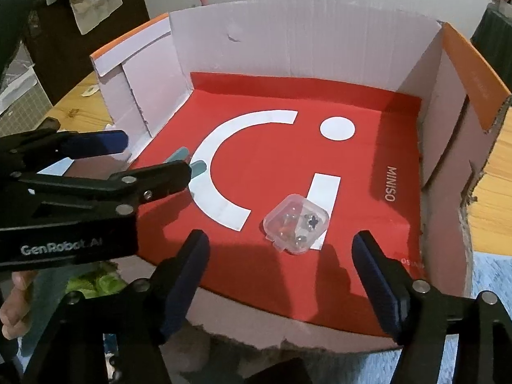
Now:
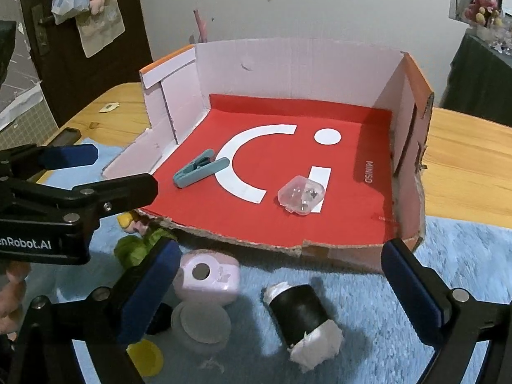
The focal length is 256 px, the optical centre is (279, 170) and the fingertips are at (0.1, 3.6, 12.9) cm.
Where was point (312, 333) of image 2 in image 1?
out of view
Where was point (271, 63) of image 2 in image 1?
[263, 30]
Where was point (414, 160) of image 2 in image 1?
[461, 187]
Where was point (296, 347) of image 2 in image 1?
out of view
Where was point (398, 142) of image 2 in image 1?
[430, 142]
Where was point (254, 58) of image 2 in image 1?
[242, 25]
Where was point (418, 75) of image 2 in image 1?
[474, 59]
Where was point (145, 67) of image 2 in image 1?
[100, 49]
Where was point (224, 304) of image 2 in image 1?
[188, 375]
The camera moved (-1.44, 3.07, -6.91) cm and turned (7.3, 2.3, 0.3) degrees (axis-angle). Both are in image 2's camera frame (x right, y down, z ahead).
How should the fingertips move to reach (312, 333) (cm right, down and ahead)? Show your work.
Match in image 1: out of view, so can't triangulate
Depth ≈ 12.8 cm
Right of the camera ≈ 2.0 cm
Down from the camera ≈ 9.7 cm
From the fingertips = (right, down, depth) - fingertips = (2.0, 9.7, 12.8) - (0.1, 3.6, 12.9) = (1.9, 6.1, -0.1) cm
Between the fingers? no
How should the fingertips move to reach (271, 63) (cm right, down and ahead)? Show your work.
Match in image 1: (263, 30)
Lens distortion: significant, but it mostly cancels in the depth
Without the rotation = (263, 30) rotated by (-7.3, -2.3, -0.3) degrees = (253, 70)
Shift in x = 253 - 271 = -18 px
Pixels from centre = 253 - 279 = -26 px
Depth = (focal length * move right - pixels from centre * move ahead) / shift = (256 * (-1.44) - (-26) * (-6.91)) / (-18) = (-368.64 - 179.66) / (-18) = -548.3 / (-18) = 30.5 cm
Right of the camera ≈ -1.0 cm
Down from the camera ≈ -13.6 cm
From the fingertips = (right, down, depth) - fingertips = (-1.0, -13.6, 30.5) - (0.1, 3.6, 12.9) = (-1.1, -17.2, 17.6) cm
Between the fingers? no
